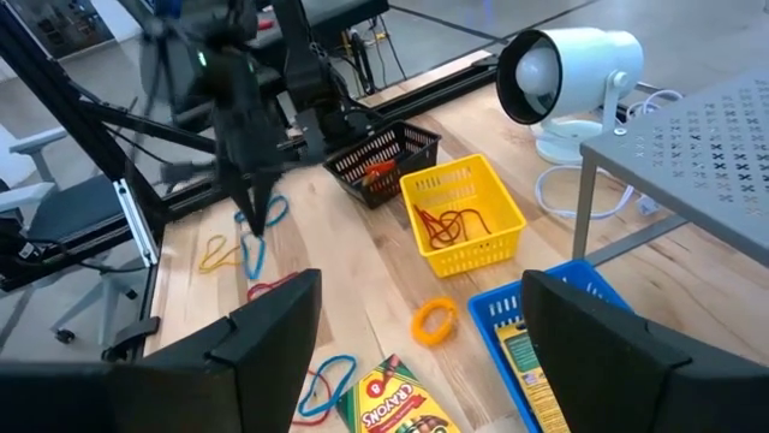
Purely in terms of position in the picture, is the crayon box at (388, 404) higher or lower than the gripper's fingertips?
Lower
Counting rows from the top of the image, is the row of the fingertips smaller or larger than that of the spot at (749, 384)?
Smaller
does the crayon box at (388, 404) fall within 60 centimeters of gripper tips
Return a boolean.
True
